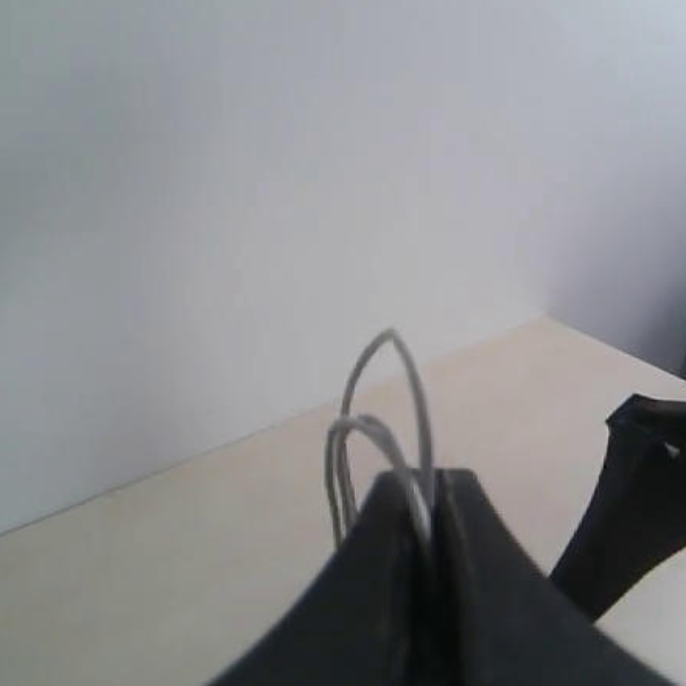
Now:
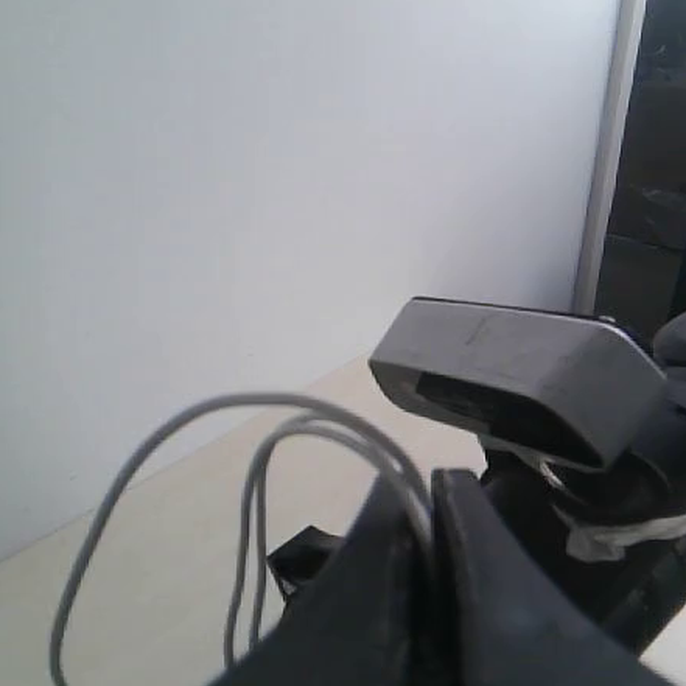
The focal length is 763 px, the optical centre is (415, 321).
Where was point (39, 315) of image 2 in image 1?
[202, 260]
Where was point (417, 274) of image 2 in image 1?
[541, 272]
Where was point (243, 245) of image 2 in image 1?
[384, 220]
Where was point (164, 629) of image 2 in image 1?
[277, 561]
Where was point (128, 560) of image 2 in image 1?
[250, 496]
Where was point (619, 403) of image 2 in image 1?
moved
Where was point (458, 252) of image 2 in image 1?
[584, 256]
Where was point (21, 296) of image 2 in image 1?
[189, 241]
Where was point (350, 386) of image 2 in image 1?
[465, 371]
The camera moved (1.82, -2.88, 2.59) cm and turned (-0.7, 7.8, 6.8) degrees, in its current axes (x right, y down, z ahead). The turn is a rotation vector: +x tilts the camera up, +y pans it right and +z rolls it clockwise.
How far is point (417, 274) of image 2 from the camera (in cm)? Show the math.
Match in image 1: (541, 272)
Lens distortion: small
With the camera's turn undone = (541, 272) rotated by (0.7, -7.8, -6.8) degrees = (429, 255)
Shift in y = 255 - 274 = -19 px
Pixels from centre = 255 - 321 = -66 px
Depth = (focal length · move down - pixels from centre · move ahead) / shift = (763 · (-2.88) - (-66) · 2.59) / (-19) = (-2197.44 - (-170.94)) / (-19) = -2026.5 / (-19) = 106.7 cm
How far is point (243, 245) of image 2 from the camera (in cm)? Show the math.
Match in image 1: (384, 220)
Lens distortion: small
With the camera's turn undone = (384, 220) rotated by (0.7, -7.8, -6.8) degrees = (266, 220)
Shift in y = 220 - 245 = -25 px
Pixels from centre = 220 - 321 = -101 px
Depth = (focal length · move down - pixels from centre · move ahead) / shift = (763 · (-2.88) - (-101) · 2.59) / (-25) = (-2197.44 - (-261.59)) / (-25) = -1935.85 / (-25) = 77.4 cm
